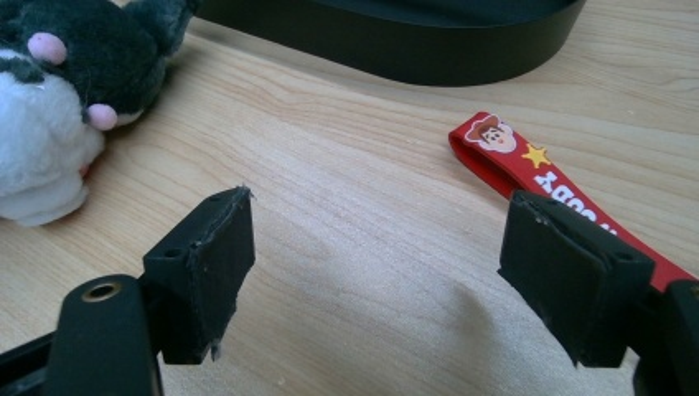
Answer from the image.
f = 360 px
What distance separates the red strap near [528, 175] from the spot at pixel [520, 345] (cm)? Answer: My estimate is 5.6 cm.
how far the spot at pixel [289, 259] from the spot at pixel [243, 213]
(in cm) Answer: 4.0 cm
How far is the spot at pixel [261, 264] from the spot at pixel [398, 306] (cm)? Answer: Best guess: 4.8 cm.
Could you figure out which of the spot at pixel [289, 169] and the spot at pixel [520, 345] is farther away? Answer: My answer is the spot at pixel [289, 169].
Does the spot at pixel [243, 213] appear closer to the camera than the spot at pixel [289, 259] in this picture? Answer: yes
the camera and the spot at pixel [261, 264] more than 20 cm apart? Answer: no
